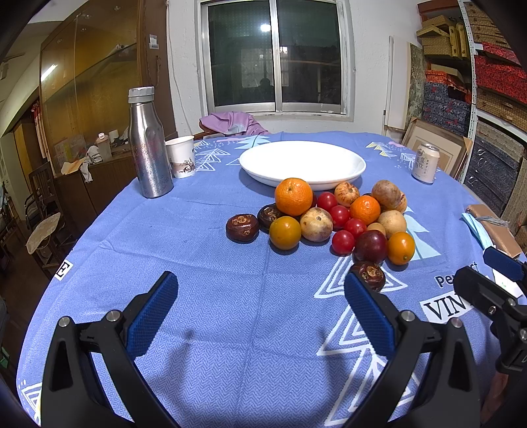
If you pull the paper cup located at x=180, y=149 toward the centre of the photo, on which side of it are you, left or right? right
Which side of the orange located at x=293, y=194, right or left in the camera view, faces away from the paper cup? right
